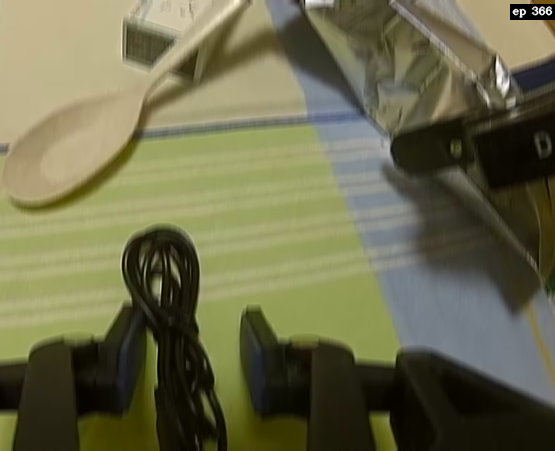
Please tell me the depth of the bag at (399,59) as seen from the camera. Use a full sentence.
The bag at (399,59) appears at a camera distance of 19.7 cm.

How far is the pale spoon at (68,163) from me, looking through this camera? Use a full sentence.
The depth of the pale spoon at (68,163) is 18.5 cm.

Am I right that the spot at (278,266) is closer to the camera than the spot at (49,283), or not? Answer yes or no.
no

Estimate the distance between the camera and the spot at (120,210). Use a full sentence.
The image puts the spot at (120,210) at a depth of 18.3 cm.

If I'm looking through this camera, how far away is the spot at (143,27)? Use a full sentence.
The spot at (143,27) lies at roughly 19.7 cm from the camera.

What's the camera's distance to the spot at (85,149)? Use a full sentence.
Seen from the camera, the spot at (85,149) lies at a depth of 18.9 cm.

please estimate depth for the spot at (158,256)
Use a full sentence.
The spot at (158,256) lies at roughly 17.3 cm from the camera.

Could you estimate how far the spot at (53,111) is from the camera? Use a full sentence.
From where the picture was taken, the spot at (53,111) is about 18.9 cm away.

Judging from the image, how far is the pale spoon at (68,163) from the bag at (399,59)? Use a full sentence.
From the pale spoon at (68,163) to the bag at (399,59) it is 13.5 cm.

